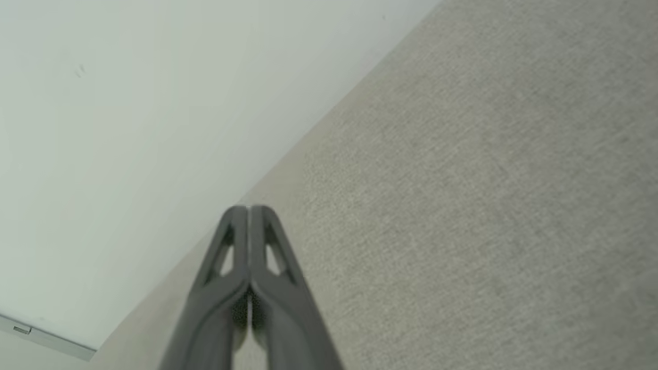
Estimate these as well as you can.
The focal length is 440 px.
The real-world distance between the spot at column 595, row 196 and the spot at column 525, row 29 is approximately 136 mm.
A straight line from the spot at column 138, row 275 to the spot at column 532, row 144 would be 777 mm long.
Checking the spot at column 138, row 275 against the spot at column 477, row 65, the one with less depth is the spot at column 477, row 65.
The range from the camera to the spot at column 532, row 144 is 241 mm.
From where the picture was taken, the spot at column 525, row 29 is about 295 mm away.
